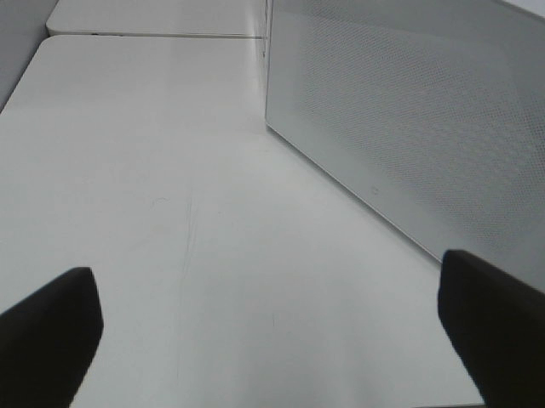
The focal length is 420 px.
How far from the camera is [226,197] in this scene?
473mm

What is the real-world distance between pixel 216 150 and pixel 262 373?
271 millimetres

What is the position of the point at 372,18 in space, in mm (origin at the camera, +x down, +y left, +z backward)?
(-137, -83, -345)

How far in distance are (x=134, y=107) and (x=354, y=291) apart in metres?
0.376

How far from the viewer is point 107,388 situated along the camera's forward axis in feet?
1.103

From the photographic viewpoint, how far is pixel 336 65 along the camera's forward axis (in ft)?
1.307

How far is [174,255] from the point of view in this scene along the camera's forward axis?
42.0 cm

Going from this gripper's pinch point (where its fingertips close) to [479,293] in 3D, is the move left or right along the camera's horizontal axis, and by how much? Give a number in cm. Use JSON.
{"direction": "right", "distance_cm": 5.0}

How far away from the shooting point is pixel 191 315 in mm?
379

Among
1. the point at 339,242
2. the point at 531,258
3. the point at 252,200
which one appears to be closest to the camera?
the point at 531,258

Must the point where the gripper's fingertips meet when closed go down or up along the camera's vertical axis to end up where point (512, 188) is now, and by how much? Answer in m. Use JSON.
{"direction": "up", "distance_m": 0.030}

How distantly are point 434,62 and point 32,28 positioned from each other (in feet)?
1.999

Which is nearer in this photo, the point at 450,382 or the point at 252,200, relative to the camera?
the point at 450,382

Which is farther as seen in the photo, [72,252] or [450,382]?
[72,252]

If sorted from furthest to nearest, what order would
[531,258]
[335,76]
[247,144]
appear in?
[247,144], [335,76], [531,258]

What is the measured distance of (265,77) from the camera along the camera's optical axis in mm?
491

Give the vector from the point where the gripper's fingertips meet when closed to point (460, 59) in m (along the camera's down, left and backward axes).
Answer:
(-0.123, -0.137, -0.187)

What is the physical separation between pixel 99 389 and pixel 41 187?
0.241 meters

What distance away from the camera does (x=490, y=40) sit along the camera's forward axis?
28.5 cm

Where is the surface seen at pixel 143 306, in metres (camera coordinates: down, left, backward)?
(0.110, 0.115, -0.383)

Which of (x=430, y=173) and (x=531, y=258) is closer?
(x=531, y=258)

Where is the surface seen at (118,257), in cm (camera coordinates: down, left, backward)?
(7.1, 15.0, -41.5)

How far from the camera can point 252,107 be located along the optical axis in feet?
1.914

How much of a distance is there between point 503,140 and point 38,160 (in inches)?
18.91

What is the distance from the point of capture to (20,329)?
0.086 meters

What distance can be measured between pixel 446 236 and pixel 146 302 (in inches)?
11.21

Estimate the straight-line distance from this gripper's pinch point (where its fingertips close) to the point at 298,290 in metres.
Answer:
0.289
